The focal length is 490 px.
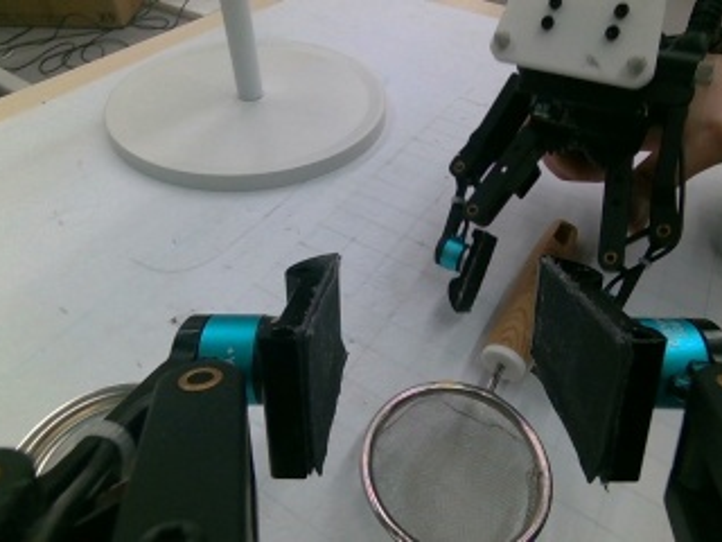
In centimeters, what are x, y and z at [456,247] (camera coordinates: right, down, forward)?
(4.6, -1.1, 23.4)

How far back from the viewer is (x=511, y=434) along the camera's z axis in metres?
0.209

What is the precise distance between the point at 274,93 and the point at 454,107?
14.6 cm

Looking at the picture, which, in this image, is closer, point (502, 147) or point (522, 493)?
point (522, 493)

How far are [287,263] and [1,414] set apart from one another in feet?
0.472

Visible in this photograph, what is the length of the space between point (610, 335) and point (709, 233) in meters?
0.297

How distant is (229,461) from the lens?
5.4 centimetres

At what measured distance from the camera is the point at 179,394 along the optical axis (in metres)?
0.066

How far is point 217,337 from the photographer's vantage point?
8.1cm

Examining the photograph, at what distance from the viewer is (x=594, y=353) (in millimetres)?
78

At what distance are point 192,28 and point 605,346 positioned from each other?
1.820 feet

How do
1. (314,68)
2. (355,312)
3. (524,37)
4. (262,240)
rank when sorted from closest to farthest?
(524,37) → (355,312) → (262,240) → (314,68)

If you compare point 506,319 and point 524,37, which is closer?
point 524,37

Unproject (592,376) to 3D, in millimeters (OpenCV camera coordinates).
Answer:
(38, 17, 78)

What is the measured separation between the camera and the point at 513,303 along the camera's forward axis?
23.0 cm

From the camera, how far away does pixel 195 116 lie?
36.3cm

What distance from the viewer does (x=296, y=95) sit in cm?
38.6

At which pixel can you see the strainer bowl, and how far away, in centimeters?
(459, 475), 19.8 centimeters
